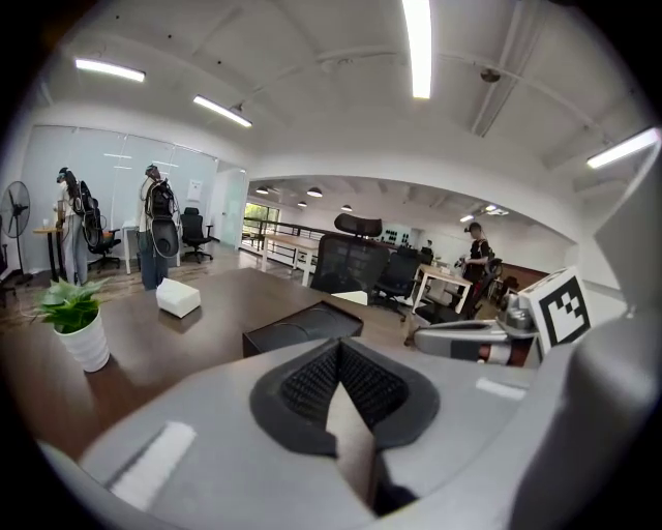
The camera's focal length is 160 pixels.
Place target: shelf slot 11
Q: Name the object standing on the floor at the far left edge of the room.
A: a standing fan
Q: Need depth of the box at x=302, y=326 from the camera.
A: 0.32 m.
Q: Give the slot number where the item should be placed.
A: slot 11
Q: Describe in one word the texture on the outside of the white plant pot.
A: ribbed
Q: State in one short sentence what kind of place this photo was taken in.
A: It is an open office or workshop space with desks and chairs.
